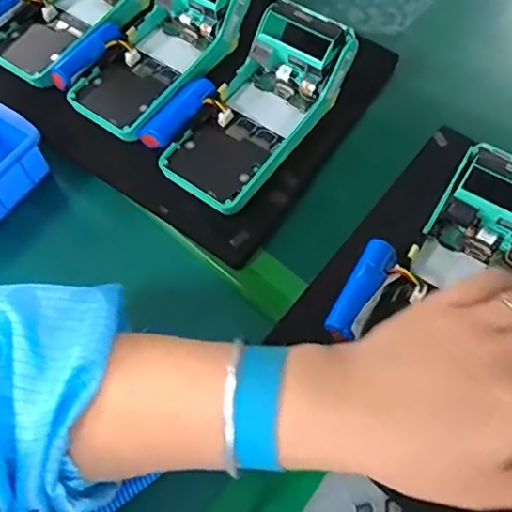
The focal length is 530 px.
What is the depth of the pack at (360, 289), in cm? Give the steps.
Opposite edges: (388, 243), (336, 339)
True size ≈ 6.9 cm
Size in pixels = sqrt((388 - 336)^2 + (339 - 243)^2) = 109 px
Depth = focal length * true size / size in pixels = 530 * 6.9 / 109 = 33.6 cm
